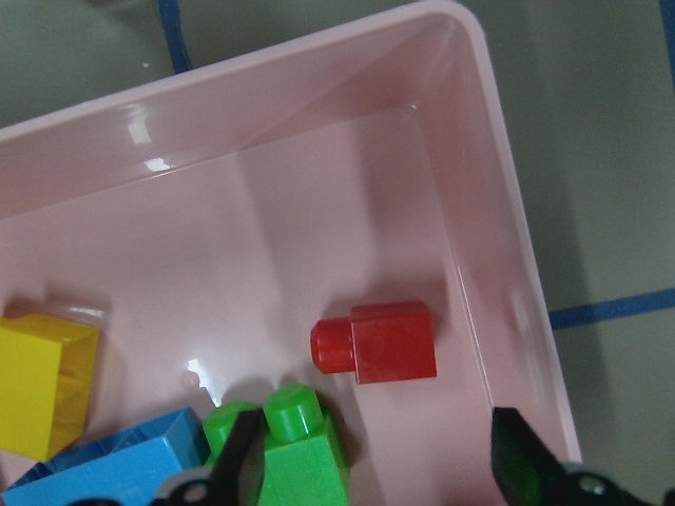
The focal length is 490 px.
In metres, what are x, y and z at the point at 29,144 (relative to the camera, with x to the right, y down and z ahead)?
(-0.104, -0.036, 0.164)

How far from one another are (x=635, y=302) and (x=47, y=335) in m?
0.295

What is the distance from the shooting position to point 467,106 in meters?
0.165

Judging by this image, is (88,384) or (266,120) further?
(88,384)

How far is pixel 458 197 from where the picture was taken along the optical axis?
216 millimetres

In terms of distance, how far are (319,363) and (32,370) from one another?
13.9cm

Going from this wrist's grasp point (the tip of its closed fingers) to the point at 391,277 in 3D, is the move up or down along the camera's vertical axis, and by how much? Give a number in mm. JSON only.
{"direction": "up", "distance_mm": 45}

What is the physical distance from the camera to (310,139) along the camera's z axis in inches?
9.72

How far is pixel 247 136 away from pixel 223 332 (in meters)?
0.104

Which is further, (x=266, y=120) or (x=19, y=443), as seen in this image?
(x=19, y=443)

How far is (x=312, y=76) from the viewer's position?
0.173 metres

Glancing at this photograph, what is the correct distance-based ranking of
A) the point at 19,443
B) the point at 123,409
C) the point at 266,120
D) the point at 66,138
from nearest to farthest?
the point at 66,138 < the point at 266,120 < the point at 19,443 < the point at 123,409

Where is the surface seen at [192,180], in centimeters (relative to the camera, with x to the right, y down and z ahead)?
(-7.6, -3.7, 25.2)

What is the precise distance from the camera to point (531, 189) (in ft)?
0.810

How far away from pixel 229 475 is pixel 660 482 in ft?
0.846

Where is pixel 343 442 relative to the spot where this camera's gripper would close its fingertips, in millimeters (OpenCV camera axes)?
(-10, 45, 105)

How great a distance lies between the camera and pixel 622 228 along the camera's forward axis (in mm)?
247

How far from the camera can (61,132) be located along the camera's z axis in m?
0.162

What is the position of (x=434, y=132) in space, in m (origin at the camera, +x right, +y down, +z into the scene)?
(0.044, -0.056, 0.229)

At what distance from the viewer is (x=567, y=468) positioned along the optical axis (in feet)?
0.381

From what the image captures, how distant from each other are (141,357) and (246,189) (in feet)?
0.355

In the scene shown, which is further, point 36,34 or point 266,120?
point 36,34

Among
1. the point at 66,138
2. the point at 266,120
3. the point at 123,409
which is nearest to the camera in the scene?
the point at 66,138

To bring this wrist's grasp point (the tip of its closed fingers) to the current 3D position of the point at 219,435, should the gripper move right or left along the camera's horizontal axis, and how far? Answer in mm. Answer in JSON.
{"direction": "left", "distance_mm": 69}

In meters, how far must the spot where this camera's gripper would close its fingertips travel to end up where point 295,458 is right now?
0.087

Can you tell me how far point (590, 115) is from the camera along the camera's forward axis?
242mm

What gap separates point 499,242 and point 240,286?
5.45 inches
